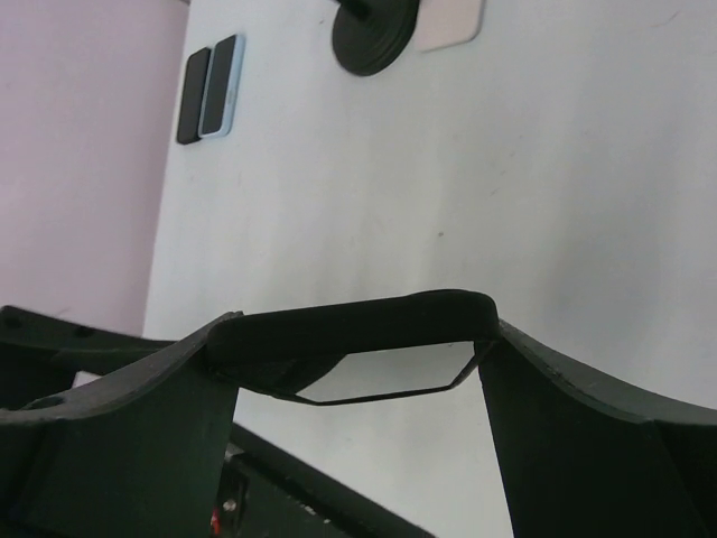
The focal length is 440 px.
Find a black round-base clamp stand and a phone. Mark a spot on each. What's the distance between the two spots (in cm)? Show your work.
Black round-base clamp stand: pixel (372, 28), depth ~ 43.6 cm
Phone: pixel (227, 55), depth ~ 63.8 cm
Gap across the image ~ 22.1 cm
Depth gap = 63.8 - 43.6 = 20.2 cm
Straight-line distance = sqrt(gap across the image**2 + depth gap**2) = sqrt(22.1**2 + 20.2**2) = 29.9 cm
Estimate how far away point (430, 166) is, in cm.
39.3
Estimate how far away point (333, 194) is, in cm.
47.4
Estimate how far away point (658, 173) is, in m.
0.275
